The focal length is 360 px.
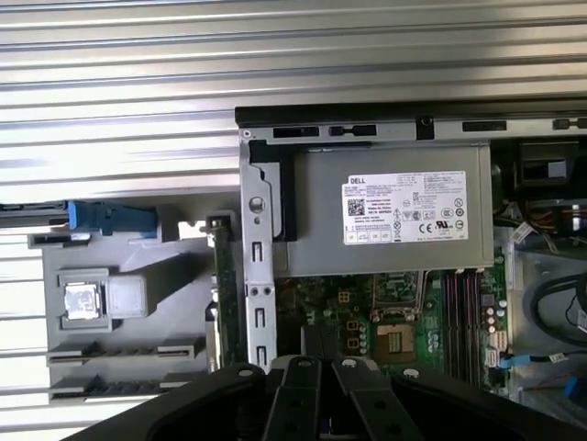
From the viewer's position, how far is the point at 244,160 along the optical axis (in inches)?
8.21

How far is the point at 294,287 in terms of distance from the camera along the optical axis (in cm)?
36.5

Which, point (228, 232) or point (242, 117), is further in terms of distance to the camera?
point (228, 232)

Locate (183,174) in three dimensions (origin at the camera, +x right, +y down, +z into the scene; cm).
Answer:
(-11.5, -5.3, 37.6)

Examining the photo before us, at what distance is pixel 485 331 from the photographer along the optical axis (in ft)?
1.20

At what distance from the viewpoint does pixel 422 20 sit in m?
0.38

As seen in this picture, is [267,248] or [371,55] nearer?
[267,248]

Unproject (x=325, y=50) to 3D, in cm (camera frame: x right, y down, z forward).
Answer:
(3.2, -18.0, 37.5)

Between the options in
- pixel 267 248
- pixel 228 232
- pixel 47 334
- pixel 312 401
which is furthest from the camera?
pixel 47 334

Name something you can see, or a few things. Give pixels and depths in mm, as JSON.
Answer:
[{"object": "ram", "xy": [472, 326], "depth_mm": 363}, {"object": "grey holder", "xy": [173, 276], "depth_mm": 312}]

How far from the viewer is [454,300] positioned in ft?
1.19

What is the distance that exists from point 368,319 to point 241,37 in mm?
318

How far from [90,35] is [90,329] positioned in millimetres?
302

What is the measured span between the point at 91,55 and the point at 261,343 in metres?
0.35

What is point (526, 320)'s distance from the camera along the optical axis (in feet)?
1.26

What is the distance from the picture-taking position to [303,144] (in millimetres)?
213

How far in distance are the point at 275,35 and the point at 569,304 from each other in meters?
0.42

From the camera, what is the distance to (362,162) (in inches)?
8.78
